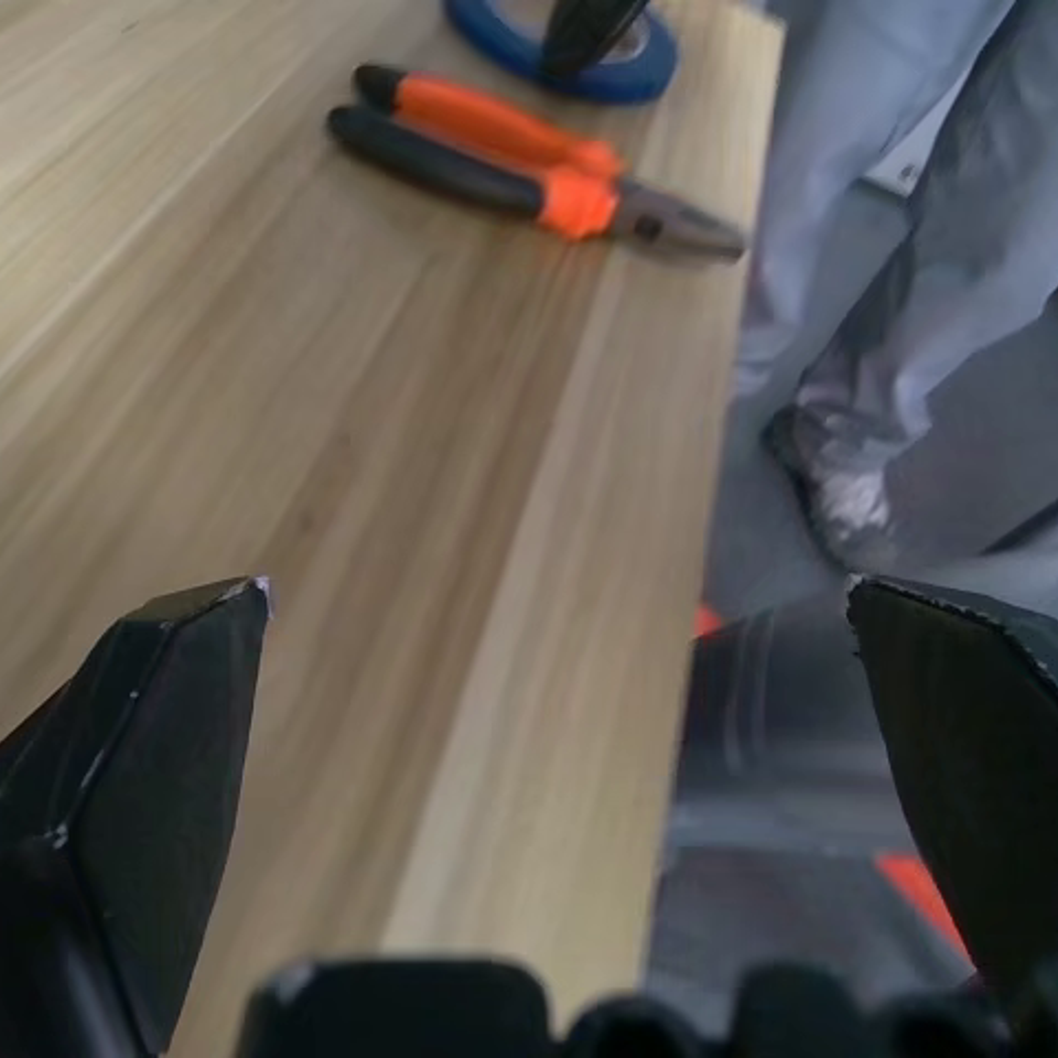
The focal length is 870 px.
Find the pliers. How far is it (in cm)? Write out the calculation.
Position in the image: (450, 137)
Edges: (365, 105), (741, 252)
Span in the image = sqrt((741 - 365)**2 + (252 - 105)**2) = 404 px
Real span ~ 15.3 cm
Depth = focal length * real span / span in the image = 870 * 15.3 / 404 = 32.9 cm
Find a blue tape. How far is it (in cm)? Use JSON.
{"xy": [635, 78], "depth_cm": 38.7}
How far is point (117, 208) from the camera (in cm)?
28.3
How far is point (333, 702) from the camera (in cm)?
21.3
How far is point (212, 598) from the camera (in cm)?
9.0
